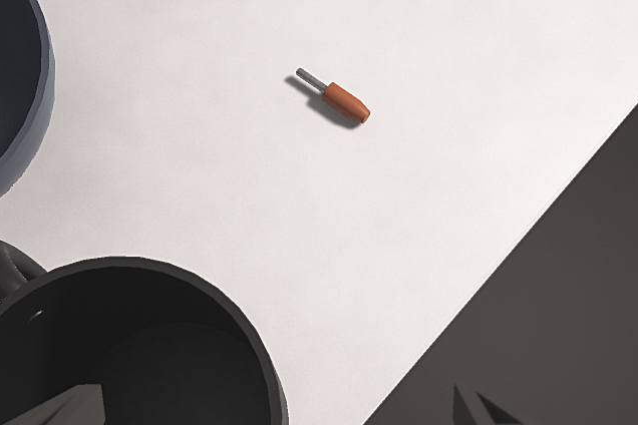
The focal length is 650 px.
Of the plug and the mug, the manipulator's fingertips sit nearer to the mug.
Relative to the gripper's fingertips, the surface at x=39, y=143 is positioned 106 millimetres left, 26 millimetres up and 151 millimetres forward.
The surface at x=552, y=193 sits 218 millimetres from the gripper's fingertips.
